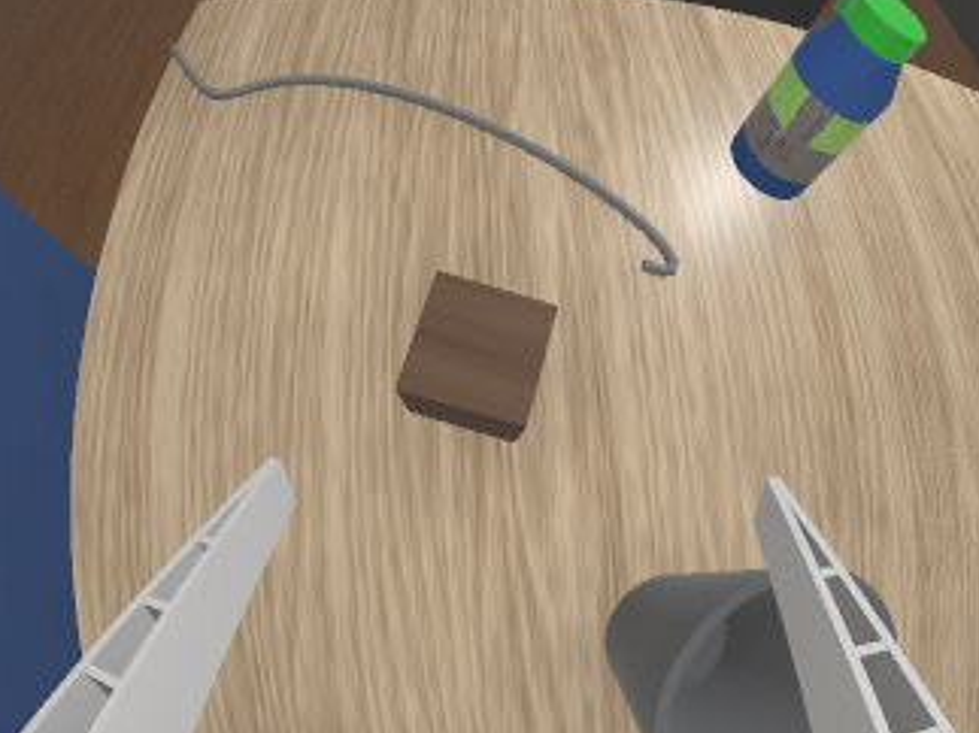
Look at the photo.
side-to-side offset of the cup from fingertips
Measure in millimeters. 60 mm to the right, roughly.
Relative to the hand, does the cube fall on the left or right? Left!
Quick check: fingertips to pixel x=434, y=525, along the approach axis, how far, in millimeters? 44 mm or so.
